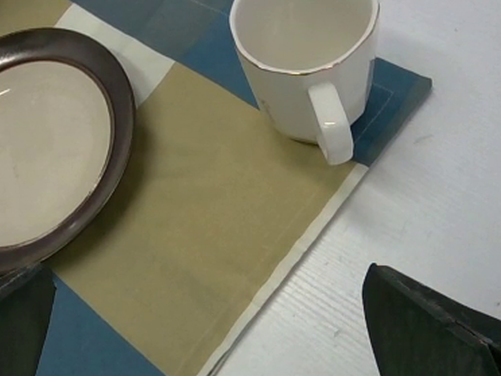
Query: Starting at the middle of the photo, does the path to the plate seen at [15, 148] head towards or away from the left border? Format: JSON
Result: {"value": "towards"}
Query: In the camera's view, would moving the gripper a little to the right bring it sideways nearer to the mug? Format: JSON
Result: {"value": "yes"}
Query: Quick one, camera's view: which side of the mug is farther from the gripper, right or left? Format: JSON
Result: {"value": "right"}
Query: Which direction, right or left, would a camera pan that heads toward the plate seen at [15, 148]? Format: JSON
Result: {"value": "left"}
